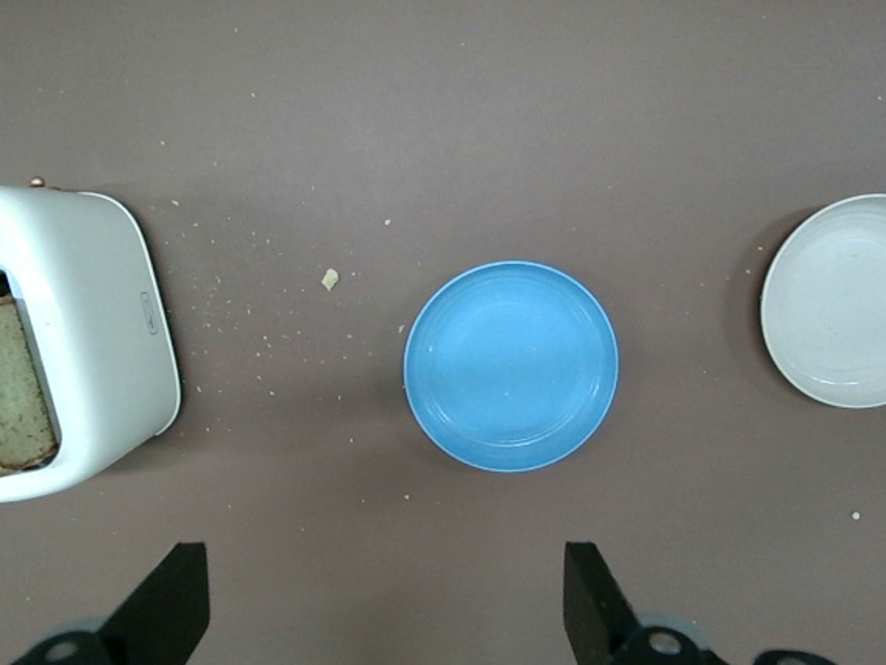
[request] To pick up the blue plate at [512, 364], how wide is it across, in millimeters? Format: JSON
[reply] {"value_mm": 200}
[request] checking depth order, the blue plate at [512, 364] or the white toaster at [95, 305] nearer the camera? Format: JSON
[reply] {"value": "white toaster"}
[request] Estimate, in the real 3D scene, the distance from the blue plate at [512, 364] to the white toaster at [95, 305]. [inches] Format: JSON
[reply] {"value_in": 14.0}
